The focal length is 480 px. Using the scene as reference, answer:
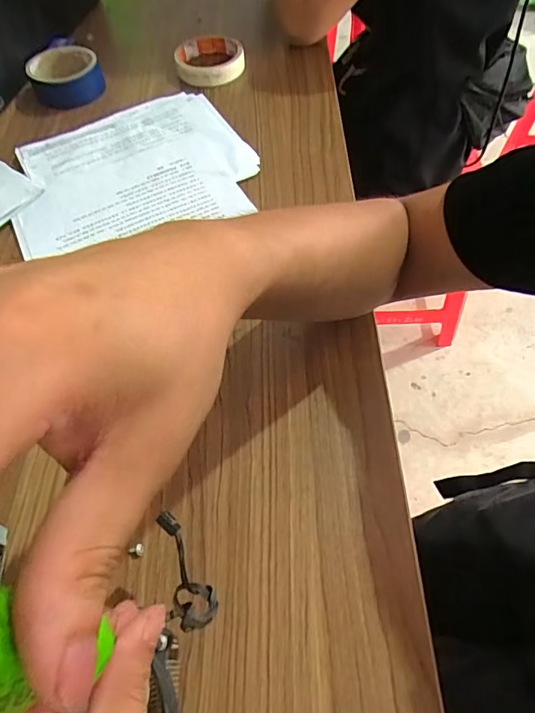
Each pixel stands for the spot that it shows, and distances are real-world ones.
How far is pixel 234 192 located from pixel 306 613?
381 mm

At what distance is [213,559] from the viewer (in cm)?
30.7

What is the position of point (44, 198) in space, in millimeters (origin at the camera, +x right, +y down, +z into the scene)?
(-226, -160, 487)

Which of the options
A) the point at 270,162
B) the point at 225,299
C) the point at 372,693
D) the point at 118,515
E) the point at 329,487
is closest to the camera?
the point at 118,515

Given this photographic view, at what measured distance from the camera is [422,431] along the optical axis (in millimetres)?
1109

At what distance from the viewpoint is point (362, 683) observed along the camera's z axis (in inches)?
10.40

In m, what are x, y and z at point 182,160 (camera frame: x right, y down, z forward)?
(-0.090, -0.206, 0.507)

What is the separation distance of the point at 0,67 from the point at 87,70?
0.379ft

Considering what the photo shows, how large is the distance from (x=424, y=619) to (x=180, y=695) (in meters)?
0.144

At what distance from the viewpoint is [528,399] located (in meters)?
1.135

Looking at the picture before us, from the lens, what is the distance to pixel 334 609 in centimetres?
28.6

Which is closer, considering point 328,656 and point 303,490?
point 328,656

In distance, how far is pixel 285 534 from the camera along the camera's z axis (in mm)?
312

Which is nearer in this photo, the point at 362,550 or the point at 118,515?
the point at 118,515

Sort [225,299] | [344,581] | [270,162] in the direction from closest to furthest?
[225,299] < [344,581] < [270,162]

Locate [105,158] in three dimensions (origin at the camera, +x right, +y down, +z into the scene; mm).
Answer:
(-174, -212, 515)

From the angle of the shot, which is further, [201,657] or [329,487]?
[329,487]

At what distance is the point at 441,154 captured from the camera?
0.793 meters

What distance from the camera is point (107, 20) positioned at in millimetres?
725

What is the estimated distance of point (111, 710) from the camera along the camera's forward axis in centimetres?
16.9

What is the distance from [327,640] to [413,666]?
0.048m

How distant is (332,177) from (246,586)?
1.311 ft

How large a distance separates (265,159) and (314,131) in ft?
0.247
